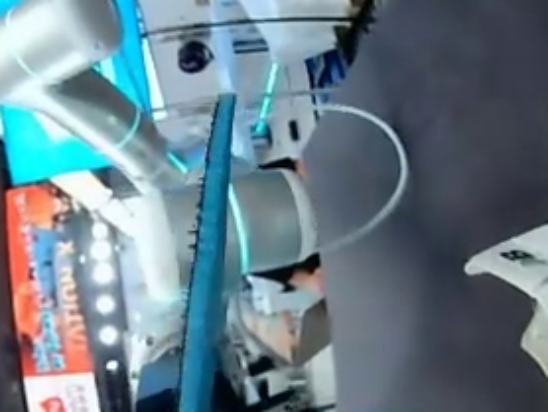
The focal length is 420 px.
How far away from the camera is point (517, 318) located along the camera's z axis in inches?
14.49

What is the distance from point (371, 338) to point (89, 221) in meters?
5.649

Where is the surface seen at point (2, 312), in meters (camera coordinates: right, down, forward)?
(-3.932, 1.475, 5.016)

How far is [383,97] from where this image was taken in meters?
0.625

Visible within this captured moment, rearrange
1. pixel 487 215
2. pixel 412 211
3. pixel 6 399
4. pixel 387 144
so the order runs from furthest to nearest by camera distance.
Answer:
pixel 6 399 > pixel 387 144 > pixel 412 211 > pixel 487 215

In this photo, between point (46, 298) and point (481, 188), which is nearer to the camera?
point (481, 188)

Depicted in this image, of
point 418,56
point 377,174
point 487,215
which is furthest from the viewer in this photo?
point 377,174

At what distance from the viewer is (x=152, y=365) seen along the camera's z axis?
0.878ft

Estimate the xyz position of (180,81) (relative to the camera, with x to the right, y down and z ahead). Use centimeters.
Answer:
(-92.5, -132.0, 416.5)

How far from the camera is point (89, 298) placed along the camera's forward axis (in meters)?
5.451

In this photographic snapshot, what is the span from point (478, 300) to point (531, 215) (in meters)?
0.138

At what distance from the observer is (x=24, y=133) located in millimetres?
1494

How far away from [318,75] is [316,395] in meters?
2.068

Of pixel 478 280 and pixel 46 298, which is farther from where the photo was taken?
pixel 46 298

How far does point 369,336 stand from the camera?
79.4cm

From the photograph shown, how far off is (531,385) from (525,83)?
28.4 cm

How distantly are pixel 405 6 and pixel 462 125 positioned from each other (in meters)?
0.186

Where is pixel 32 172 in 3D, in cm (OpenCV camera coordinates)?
(-98.1, -16.9, 151.7)

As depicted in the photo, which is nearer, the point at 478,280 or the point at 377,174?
the point at 478,280

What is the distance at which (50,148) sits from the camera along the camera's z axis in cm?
153.1

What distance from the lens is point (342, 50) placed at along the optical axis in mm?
2396

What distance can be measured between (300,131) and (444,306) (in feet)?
12.100

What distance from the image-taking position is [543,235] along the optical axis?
0.189 meters
